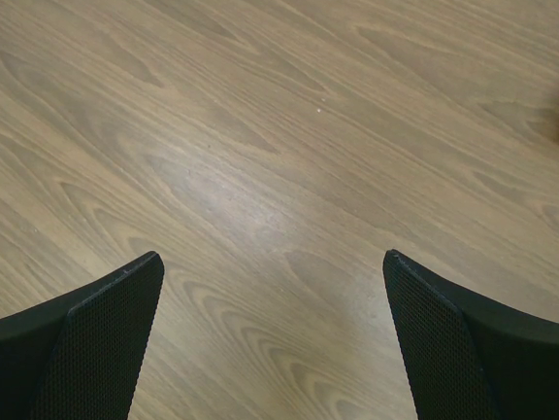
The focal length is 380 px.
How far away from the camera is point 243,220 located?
322 mm

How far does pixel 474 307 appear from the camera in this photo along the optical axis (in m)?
0.087

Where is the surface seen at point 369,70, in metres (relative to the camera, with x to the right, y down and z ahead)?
(0.082, -0.127, 0.344)

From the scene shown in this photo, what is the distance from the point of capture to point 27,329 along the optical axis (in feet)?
0.254

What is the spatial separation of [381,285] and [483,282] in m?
0.077

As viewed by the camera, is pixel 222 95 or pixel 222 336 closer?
pixel 222 336

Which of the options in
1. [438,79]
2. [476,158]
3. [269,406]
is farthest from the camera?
[438,79]

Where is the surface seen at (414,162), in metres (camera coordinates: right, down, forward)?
(0.113, -0.039, 0.317)

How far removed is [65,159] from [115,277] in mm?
295

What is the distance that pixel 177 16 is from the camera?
0.388m

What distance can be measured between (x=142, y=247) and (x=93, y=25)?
0.814 feet

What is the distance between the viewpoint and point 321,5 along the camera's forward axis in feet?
1.213

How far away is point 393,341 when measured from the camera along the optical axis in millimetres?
283

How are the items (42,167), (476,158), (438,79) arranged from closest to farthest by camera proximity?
(476,158) → (438,79) → (42,167)

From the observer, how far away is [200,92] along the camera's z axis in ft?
1.181

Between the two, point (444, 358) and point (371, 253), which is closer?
point (444, 358)

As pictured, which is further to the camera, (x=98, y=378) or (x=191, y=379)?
(x=191, y=379)

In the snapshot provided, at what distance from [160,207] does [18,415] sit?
0.272 m

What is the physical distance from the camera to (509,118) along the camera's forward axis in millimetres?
317

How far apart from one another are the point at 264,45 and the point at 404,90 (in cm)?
13.9

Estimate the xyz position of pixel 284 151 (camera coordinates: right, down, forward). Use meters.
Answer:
(0.005, -0.051, 0.334)

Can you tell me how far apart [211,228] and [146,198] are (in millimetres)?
67

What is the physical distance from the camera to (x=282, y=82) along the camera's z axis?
1.156 feet
